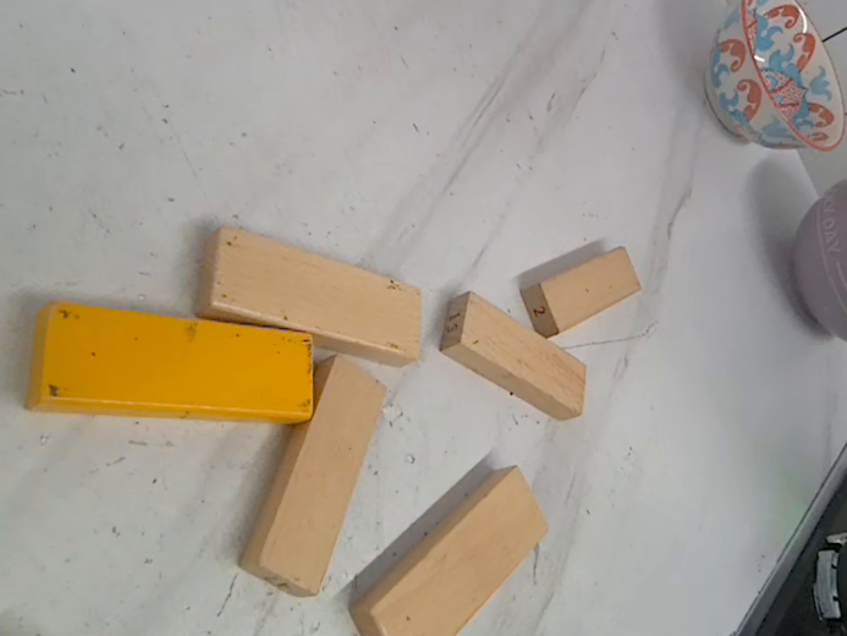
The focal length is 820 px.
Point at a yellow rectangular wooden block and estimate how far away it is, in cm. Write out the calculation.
Location: (116, 361)
Opposite edges: (34, 356), (310, 370)
Size in pixels = sqrt((310 - 34)^2 + (370 - 356)^2) = 276 px
True size: about 9.1 cm
Depth = focal length * true size / size in pixels = 820 * 9.1 / 276 = 27.0 cm
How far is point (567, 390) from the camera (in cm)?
38.1
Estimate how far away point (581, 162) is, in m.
0.466
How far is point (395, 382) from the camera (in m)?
0.338
